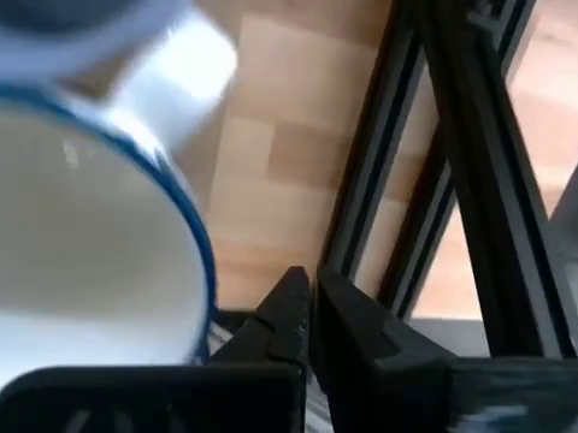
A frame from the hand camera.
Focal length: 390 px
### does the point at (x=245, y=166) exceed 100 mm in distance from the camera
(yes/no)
Yes

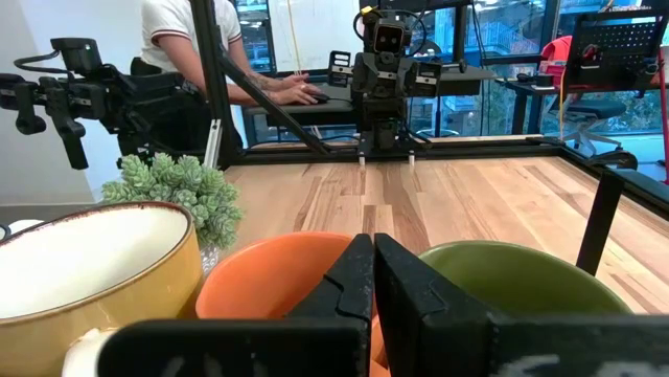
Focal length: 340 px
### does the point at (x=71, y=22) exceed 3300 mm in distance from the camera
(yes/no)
No

